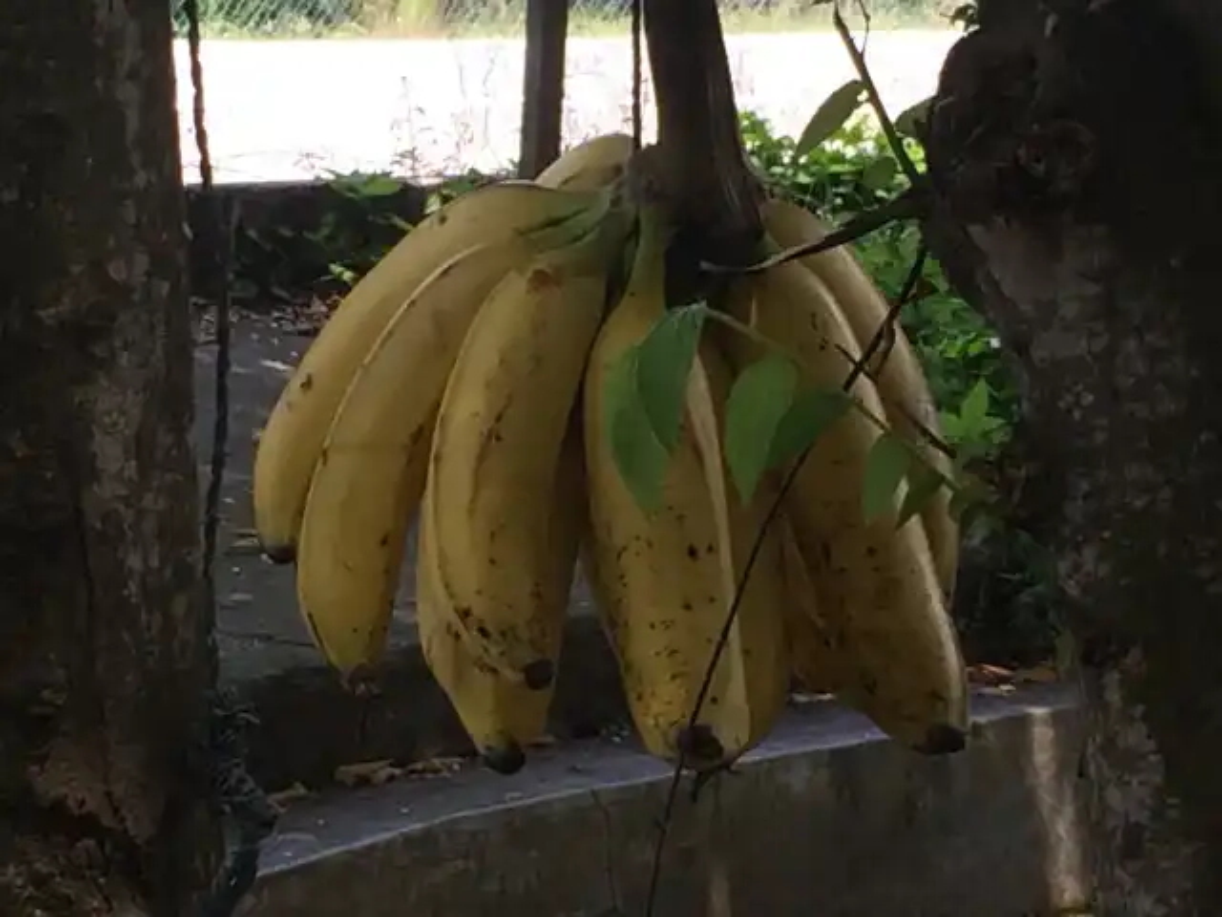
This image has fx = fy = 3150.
<question>How wide should I open the fingers to get around the bunch of bananas at [552, 490], in inches? A rough figure will do.</question>
<answer>That'd be about 10 inches.</answer>
<question>Tell me the actual length of the green leaf at [632, 432]. Answer in inches. A rough figure will do.</question>
<answer>It's about 2 inches long.</answer>
